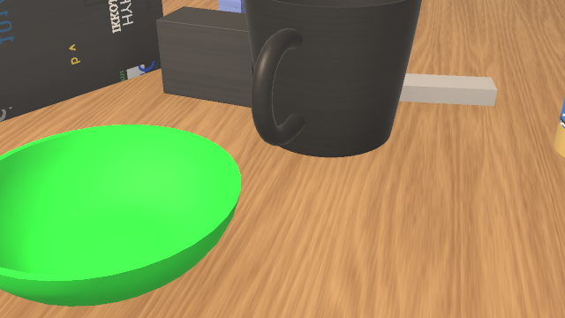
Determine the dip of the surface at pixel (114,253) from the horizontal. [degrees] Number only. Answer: 0
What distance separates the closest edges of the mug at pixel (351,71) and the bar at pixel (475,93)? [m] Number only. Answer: 0.018
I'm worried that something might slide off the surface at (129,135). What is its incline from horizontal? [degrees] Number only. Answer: 76
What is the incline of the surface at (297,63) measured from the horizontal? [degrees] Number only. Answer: 84
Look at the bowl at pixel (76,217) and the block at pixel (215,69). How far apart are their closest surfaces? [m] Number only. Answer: 0.101
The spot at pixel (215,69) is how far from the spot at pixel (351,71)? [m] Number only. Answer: 0.114
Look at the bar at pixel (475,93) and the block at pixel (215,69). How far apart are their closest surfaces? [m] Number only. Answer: 0.078
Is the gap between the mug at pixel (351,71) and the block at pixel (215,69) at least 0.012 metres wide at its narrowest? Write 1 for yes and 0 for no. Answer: 0
